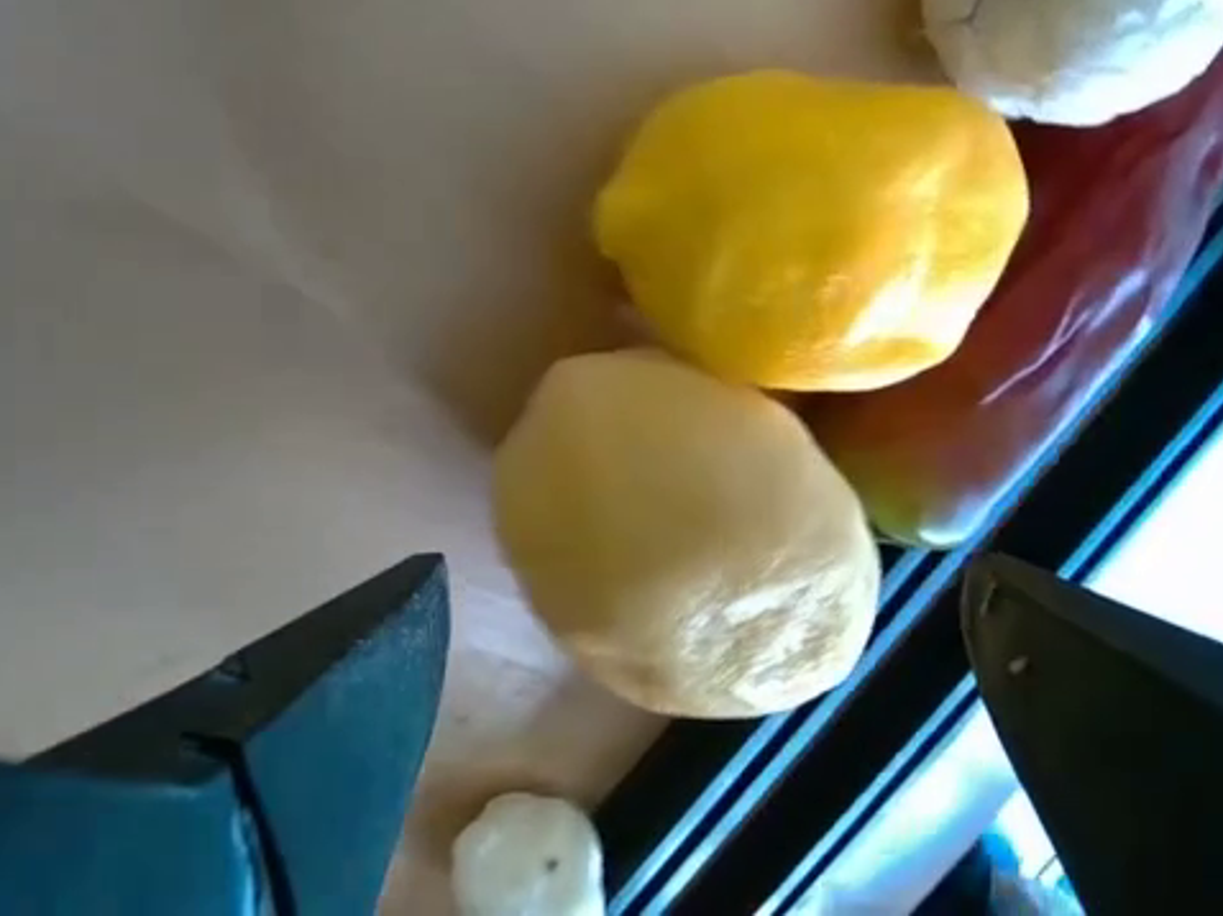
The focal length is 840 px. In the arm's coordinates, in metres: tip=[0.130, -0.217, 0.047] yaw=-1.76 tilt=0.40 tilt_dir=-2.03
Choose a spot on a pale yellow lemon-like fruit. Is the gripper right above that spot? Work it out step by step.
Pale yellow lemon-like fruit: pixel (676, 510)
Where the gripper would land: (675, 555)
Gap right in the picture ≈ 0.002 m
Gap up in the picture ≈ 0.004 m
Picture right, in the arm's axes = (cos(yaw), sin(yaw)) = (cos(-1.76), sin(-1.76)) = (-0.188, -0.982)
Picture up, in the arm's axes = (-sin(yaw), cos(yaw)) = (0.982, -0.188)
Move = gap right × picture right + gap up × picture up = 0.002 × (-0.188, -0.982) + 0.004 × (0.982, -0.188) = (0.004, -0.003) m
Target = tip + move = (0.130, -0.217) + (0.004, -0.003) = (0.134, -0.220) m
Distance to move = √(0.004² + (-0.003)²) = 0.005 m
Lined up (within 0.02 m)? 0.005 < 0.02, so yes
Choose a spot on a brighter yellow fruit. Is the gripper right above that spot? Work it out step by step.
Brighter yellow fruit: pixel (814, 200)
Where the gripper would land: (675, 555)
Gap right in the picture ≈ 0.024 m
Gap up in the picture ≈ 0.045 m
Picture right, in the arm's axes = (cos(yaw), sin(yaw)) = (cos(-1.76), sin(-1.76)) = (-0.188, -0.982)
Picture up, in the arm's axes = (-sin(yaw), cos(yaw)) = (0.982, -0.188)
Move = gap right × picture right + gap up × picture up = 0.024 × (-0.188, -0.982) + 0.045 × (0.982, -0.188) = (0.040, -0.032) m
Target = tip + move = (0.130, -0.217) + (0.040, -0.032) = (0.170, -0.249) m
Distance to move = √(0.040² + (-0.032)²) = 0.051 m
Lined up (within 0.02 m)? 0.051 ≥ 0.02, so no
